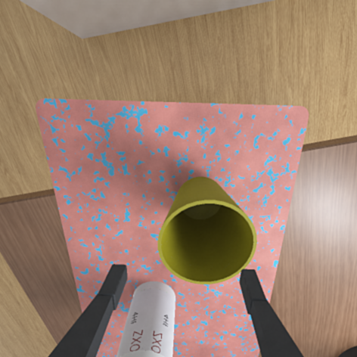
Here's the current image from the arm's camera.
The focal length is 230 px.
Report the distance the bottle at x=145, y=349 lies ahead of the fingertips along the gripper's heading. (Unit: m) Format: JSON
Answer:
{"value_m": 0.057}
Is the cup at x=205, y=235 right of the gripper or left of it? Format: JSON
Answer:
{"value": "right"}
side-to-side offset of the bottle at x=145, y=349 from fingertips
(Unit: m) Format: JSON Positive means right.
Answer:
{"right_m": -0.046}
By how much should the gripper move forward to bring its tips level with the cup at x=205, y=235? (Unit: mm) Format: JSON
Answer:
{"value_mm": 126}
